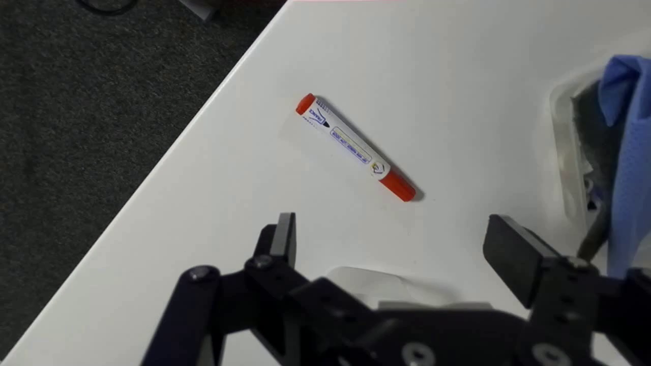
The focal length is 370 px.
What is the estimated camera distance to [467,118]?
327 mm

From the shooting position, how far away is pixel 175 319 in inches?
3.59

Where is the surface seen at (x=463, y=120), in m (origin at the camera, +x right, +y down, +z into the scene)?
(0.120, -0.057, 0.327)

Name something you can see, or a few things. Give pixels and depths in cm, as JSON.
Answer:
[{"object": "red marker", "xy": [351, 145], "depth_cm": 32.8}, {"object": "towel", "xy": [628, 178], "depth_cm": 26.5}]

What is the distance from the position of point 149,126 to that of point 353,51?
3.602 ft

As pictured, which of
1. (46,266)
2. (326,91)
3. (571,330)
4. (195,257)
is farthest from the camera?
(46,266)

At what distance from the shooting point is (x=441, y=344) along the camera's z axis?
0.080 m

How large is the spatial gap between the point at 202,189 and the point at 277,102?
106 millimetres

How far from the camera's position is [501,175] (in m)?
0.350

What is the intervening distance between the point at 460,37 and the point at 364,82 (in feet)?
0.274

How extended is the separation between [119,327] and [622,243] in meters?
0.476

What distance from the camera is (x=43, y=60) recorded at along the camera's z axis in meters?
1.137

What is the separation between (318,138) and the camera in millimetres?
325

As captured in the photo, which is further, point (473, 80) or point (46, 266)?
point (46, 266)

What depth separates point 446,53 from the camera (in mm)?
304

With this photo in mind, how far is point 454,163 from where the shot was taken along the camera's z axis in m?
0.343

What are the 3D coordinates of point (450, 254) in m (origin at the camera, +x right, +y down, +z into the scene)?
(0.128, 0.072, 0.383)

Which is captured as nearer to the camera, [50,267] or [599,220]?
[599,220]
